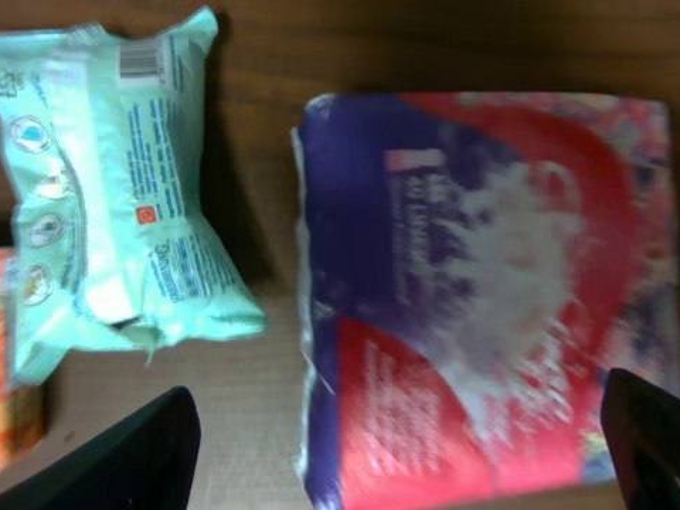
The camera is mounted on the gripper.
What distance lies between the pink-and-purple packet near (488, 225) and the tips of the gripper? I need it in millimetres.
approx. 69 millimetres
